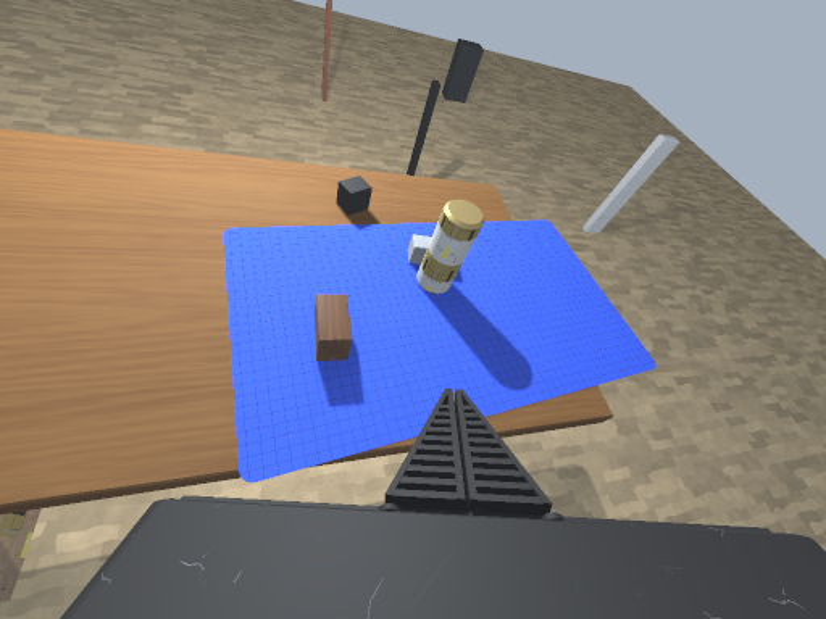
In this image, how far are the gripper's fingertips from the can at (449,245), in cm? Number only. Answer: 33.5
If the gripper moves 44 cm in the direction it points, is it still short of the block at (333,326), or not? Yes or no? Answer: no
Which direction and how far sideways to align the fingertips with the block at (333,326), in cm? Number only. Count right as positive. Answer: -11.4
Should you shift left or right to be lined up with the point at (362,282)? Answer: left
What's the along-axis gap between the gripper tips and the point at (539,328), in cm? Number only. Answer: 38.3
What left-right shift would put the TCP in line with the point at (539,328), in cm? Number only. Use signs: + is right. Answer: 16.0
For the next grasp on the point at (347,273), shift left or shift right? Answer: left
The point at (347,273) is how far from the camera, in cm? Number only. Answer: 49.8
